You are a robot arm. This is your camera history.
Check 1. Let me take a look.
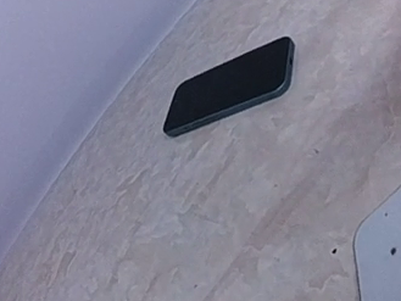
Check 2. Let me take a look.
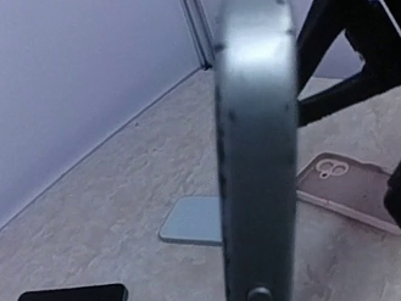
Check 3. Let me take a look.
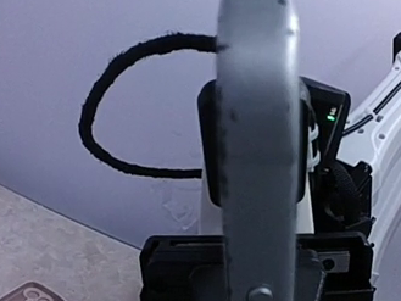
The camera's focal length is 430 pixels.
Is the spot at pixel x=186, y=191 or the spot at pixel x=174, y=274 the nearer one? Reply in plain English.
Of the spot at pixel x=174, y=274 and the spot at pixel x=186, y=191, the one nearer the lens is the spot at pixel x=174, y=274.
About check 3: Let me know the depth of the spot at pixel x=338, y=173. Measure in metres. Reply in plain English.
From where the picture was taken, the spot at pixel x=338, y=173 is about 0.274 m away.
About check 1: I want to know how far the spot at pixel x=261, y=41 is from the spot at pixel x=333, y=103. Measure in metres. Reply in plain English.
distance from the spot at pixel x=261, y=41 to the spot at pixel x=333, y=103 is roughly 0.153 m
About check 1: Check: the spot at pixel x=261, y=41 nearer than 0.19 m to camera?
No.
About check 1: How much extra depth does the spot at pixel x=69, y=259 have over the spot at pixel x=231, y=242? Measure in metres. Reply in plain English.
From the viewpoint, the spot at pixel x=69, y=259 is farther than the spot at pixel x=231, y=242 by approximately 0.154 m.
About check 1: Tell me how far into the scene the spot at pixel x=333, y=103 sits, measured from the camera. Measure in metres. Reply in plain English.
The distance between the lens and the spot at pixel x=333, y=103 is 0.298 m.
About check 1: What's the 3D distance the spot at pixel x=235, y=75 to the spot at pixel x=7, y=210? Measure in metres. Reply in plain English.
The straight-line distance between the spot at pixel x=235, y=75 and the spot at pixel x=7, y=210 is 0.440 m.
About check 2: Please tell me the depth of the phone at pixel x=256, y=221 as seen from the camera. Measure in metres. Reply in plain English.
From the lens, the phone at pixel x=256, y=221 is about 0.048 m away.
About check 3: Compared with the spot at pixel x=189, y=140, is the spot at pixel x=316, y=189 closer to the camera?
Yes.
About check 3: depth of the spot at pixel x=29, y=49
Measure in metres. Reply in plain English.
Seen from the camera, the spot at pixel x=29, y=49 lies at a depth of 0.763 m.
